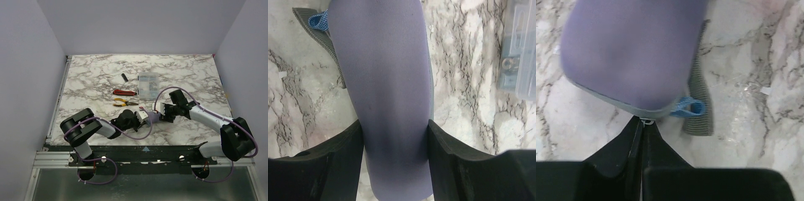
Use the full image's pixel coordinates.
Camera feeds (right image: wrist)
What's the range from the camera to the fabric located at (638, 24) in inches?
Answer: 4.3 inches
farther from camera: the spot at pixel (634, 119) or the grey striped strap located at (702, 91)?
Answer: the grey striped strap located at (702, 91)
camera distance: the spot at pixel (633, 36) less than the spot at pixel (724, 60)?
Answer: yes
